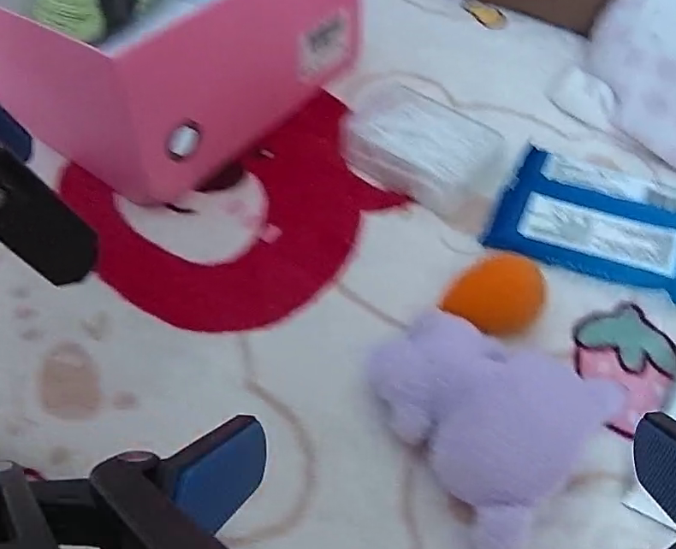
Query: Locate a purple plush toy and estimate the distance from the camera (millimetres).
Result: 490,416, 256 millimeters
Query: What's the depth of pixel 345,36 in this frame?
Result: 420 millimeters.
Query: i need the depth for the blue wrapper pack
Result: 330 millimeters.
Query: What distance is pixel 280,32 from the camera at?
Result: 366 millimeters.
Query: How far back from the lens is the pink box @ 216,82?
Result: 345 millimeters.
